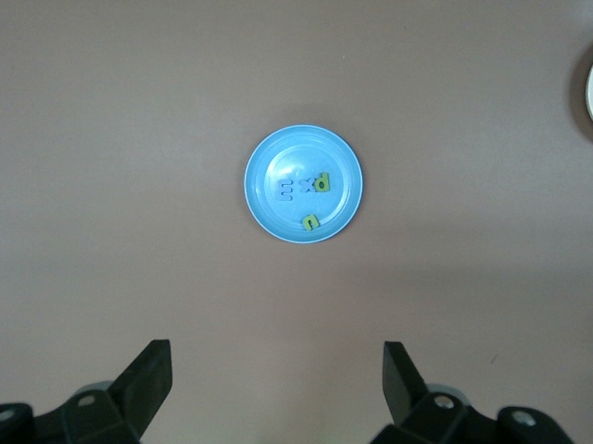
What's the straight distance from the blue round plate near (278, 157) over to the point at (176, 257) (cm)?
Around 26.1cm
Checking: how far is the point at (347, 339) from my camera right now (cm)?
Around 66.2cm
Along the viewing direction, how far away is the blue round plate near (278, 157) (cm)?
Around 61.6cm
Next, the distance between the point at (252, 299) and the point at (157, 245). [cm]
Around 20.0cm
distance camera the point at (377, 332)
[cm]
Around 65.7cm
